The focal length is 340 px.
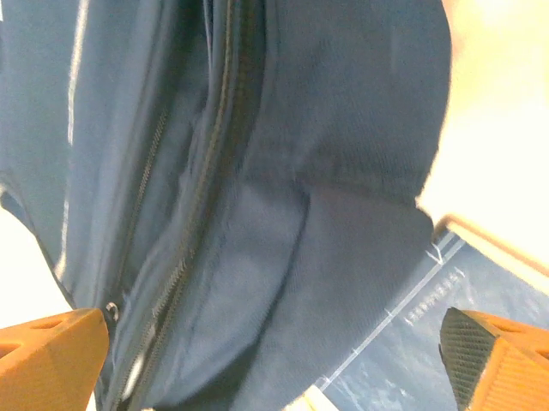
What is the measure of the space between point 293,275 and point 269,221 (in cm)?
2.7

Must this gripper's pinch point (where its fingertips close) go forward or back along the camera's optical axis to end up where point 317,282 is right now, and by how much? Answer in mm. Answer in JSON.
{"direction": "forward", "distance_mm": 58}

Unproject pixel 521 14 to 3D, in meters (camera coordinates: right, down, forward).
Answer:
(0.088, -0.066, 0.118)

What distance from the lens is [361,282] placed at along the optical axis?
150mm

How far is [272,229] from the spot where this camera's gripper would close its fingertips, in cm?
6.3

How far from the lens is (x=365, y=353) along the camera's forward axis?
0.234 meters

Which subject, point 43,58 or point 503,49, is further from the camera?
point 43,58

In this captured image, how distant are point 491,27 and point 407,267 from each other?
10.1 cm

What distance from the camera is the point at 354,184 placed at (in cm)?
15.2

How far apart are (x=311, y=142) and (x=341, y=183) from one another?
0.023 m

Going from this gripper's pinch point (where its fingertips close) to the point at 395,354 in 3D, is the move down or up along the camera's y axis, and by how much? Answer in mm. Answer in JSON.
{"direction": "down", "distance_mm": 65}

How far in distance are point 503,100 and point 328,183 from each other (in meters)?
0.075

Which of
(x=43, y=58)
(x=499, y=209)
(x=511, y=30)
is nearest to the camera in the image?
(x=511, y=30)

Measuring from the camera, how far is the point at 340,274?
0.492ft

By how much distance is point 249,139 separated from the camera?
0.149 m

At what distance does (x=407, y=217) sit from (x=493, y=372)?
87mm

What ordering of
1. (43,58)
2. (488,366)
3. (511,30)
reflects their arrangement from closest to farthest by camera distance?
(488,366), (511,30), (43,58)

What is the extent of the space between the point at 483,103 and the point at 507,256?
0.072 m

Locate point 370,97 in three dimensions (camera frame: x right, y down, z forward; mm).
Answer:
(41, -45, 141)

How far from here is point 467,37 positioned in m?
0.129

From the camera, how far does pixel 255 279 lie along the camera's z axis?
0.157 meters

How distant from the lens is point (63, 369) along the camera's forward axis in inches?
3.02

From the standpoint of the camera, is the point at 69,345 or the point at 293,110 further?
the point at 293,110

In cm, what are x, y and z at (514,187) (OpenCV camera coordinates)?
(10.2, -0.7, 14.2)

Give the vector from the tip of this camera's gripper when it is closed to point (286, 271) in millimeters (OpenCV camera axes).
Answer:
(6, -3, 61)

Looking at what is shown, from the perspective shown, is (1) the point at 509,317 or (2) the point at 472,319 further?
(1) the point at 509,317

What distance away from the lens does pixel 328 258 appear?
0.150 meters
